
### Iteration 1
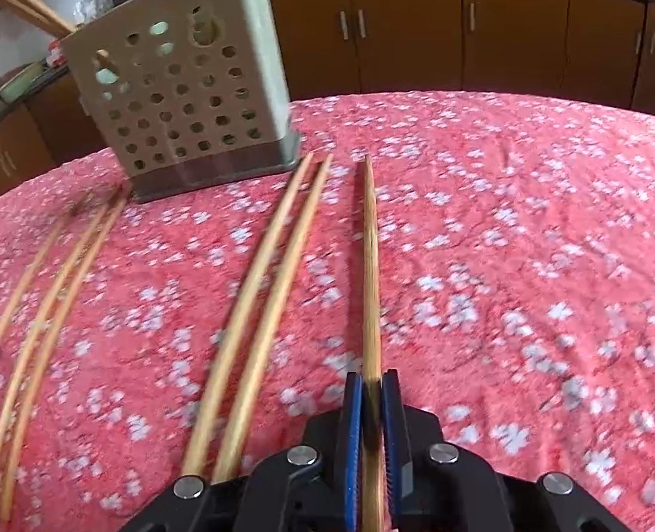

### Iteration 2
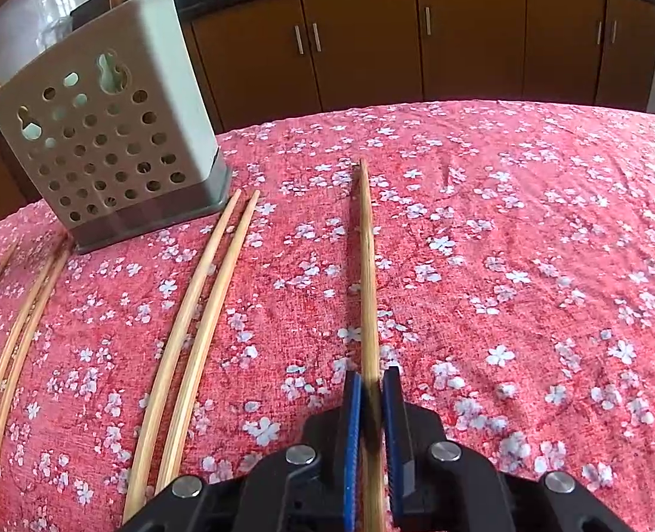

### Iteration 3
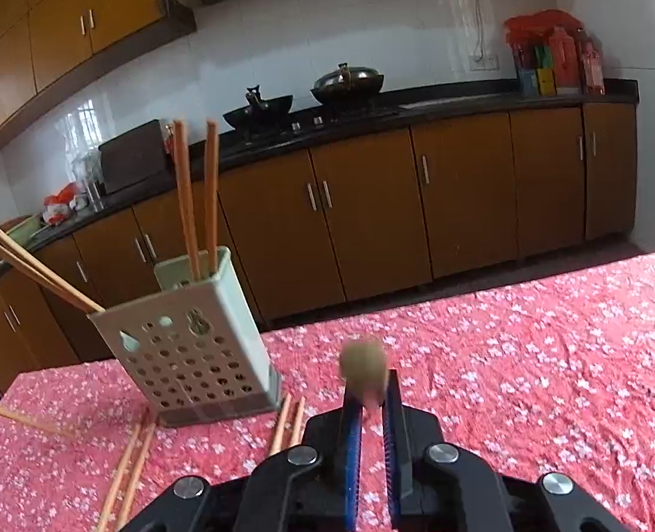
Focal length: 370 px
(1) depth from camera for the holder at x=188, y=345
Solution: 28.0 cm.
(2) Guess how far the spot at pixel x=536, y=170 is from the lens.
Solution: 131.7 cm.
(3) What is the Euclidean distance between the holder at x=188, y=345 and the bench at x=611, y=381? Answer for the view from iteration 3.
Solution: 35.8 cm.
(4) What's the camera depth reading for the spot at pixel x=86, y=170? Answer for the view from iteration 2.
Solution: 19.2 cm.
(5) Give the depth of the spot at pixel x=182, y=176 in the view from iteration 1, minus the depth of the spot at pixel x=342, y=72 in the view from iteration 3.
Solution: -113.9 cm.
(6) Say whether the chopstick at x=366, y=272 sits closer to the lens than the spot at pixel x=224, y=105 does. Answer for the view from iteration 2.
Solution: Yes.
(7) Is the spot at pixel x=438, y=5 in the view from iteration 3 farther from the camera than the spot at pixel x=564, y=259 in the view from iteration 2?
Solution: Yes.
